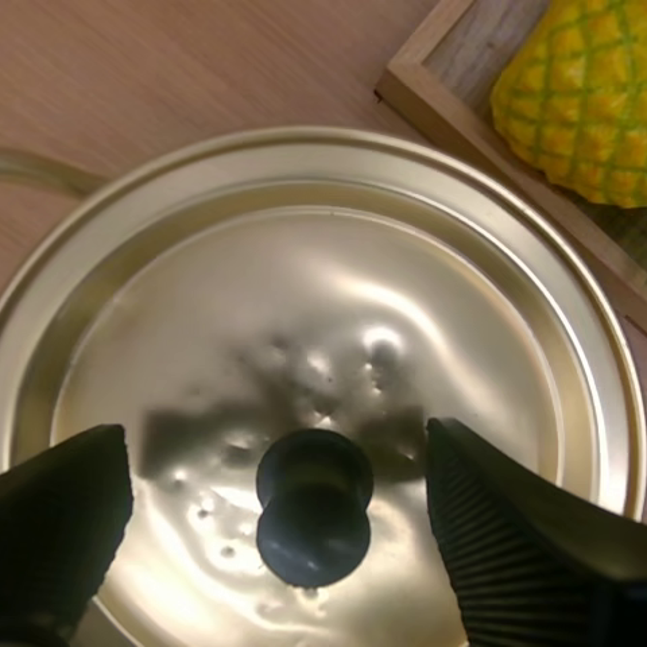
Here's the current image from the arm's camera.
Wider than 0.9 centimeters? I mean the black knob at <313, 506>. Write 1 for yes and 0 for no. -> 1
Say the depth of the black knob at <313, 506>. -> I'd say 10.0 centimeters.
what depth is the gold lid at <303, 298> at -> It's about 13.0 centimeters away.
